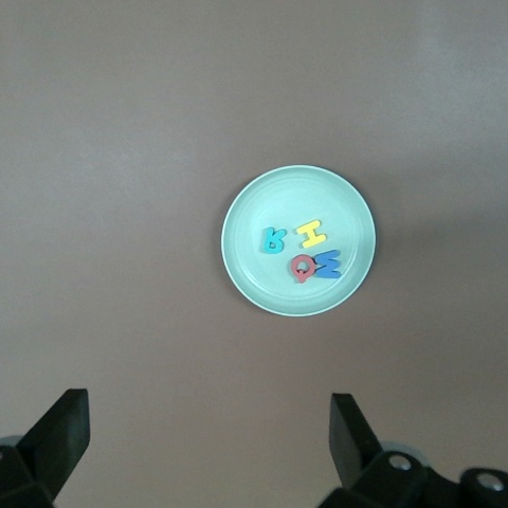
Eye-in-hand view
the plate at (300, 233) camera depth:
0.55m
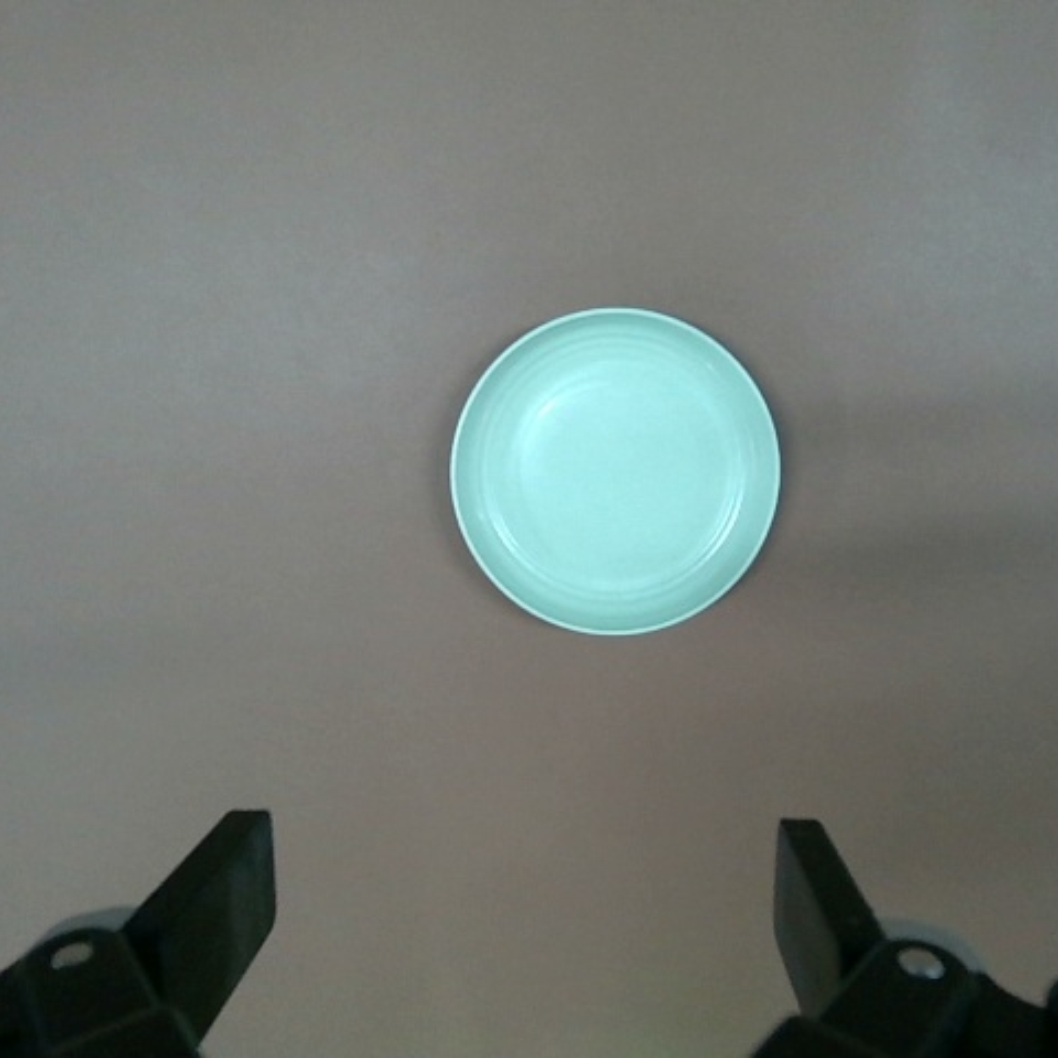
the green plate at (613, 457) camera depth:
0.54m
